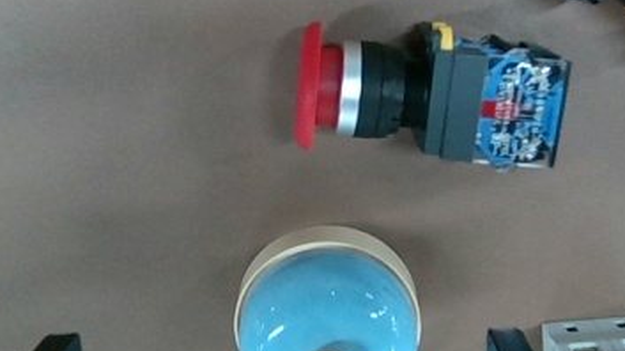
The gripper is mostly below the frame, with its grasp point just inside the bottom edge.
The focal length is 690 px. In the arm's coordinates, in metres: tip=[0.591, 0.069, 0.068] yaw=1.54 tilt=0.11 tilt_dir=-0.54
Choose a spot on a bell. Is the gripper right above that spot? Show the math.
Bell: pixel (328, 328)
Spot straight below the gripper: (307, 223)
Offset right in the picture ≈ 0.008 m
Offset up in the picture ≈ -0.021 m
Picture right, in the arm's axes = (cos(yaw), sin(yaw)) = (cos(1.54), sin(1.54)) = (0.031, 1.000)
Picture up, in the arm's axes = (-sin(yaw), cos(yaw)) = (-1.000, 0.031)
Move = offset right × picture right + offset up × picture up = 0.008 × (0.031, 1.000) + (-0.021) × (-1.000, 0.031) = (0.021, 0.007) m
Goal = tip + move = (0.591, 0.069) + (0.021, 0.007) = (0.612, 0.076) m
Distance to move = √(0.021² + 0.007²) = 0.022 m
Lined up (within 0.02 m)? 0.022 ≥ 0.02, so no
